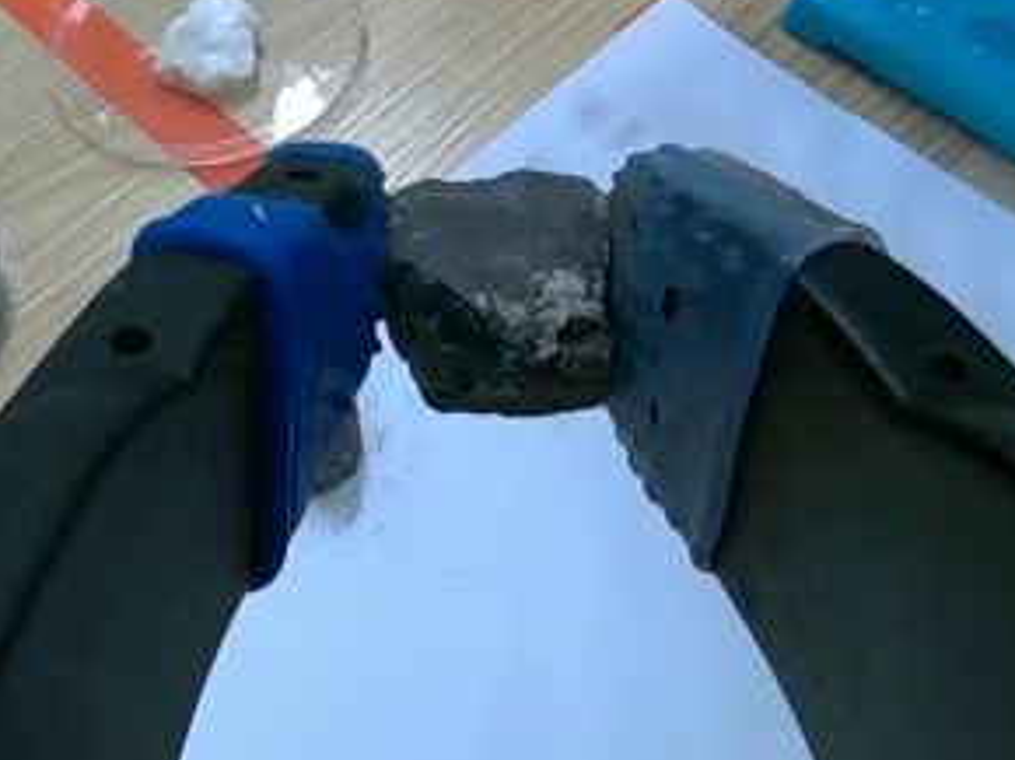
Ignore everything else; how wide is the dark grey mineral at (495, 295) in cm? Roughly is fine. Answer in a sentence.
The true width of the dark grey mineral at (495, 295) is 2 cm.

